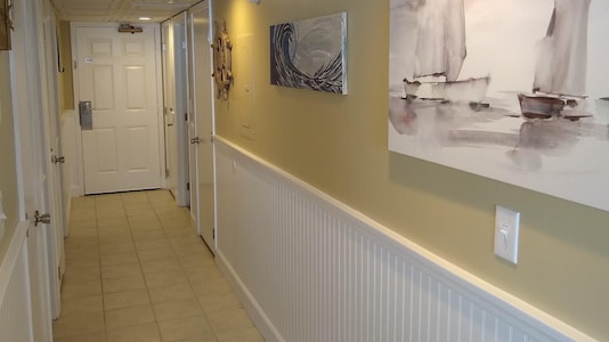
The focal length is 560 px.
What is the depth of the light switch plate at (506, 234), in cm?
135.8
